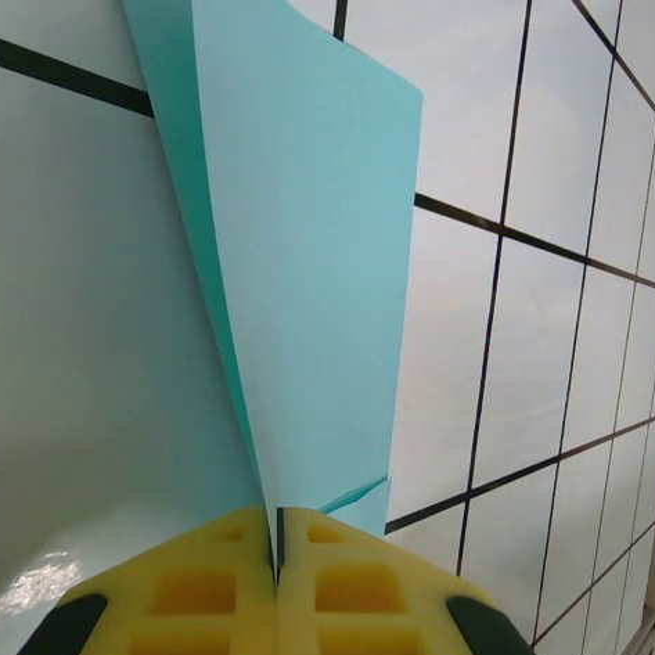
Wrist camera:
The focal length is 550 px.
[INFO] Euclidean distance to the creased turquoise-blue paper sheet at (291, 132) from fingertips: 8cm
